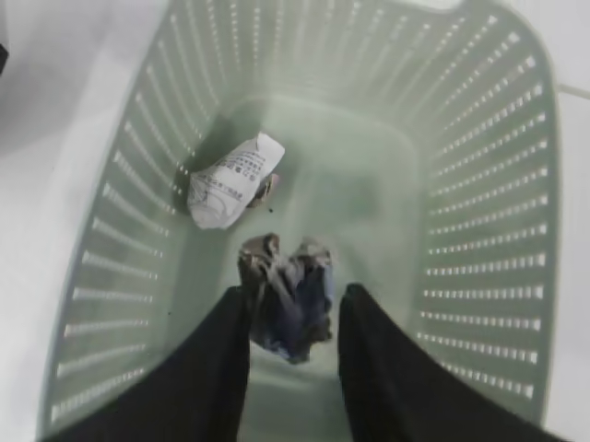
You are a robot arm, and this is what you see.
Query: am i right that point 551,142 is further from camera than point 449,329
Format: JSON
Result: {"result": false}
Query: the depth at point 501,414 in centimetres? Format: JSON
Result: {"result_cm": 7}
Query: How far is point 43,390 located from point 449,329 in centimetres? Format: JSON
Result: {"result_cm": 16}
